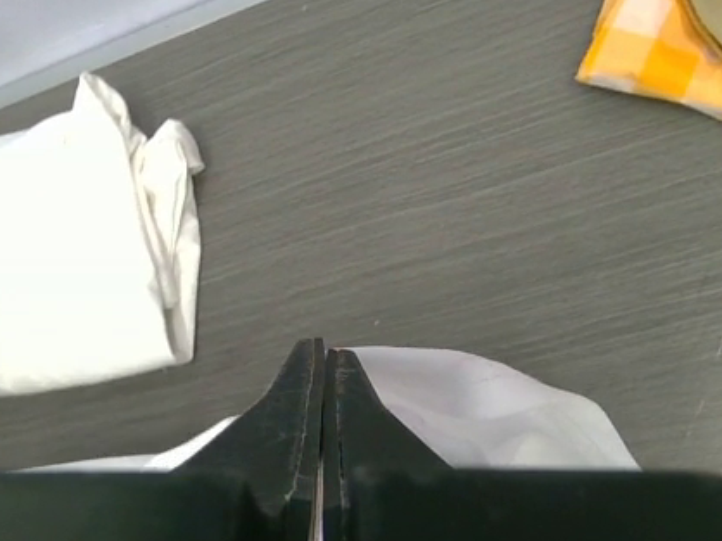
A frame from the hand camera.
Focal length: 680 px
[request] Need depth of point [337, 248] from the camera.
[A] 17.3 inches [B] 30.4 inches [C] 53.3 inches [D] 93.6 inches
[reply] A
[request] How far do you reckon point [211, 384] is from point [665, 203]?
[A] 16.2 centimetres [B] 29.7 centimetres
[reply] B
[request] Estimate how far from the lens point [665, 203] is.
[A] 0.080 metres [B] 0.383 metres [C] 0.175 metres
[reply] B
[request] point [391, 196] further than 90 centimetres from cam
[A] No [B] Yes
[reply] A
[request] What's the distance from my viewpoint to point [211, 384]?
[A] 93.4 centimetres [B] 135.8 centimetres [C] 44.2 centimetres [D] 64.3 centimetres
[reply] C
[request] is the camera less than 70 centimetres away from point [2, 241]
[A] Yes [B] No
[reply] A
